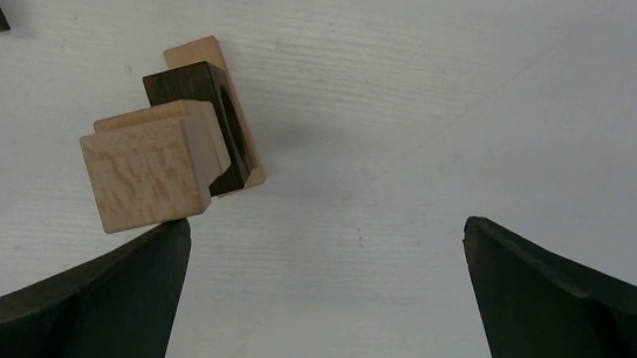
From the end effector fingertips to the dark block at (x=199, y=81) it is 94 mm.
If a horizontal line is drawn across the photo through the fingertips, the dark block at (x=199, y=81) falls above it.
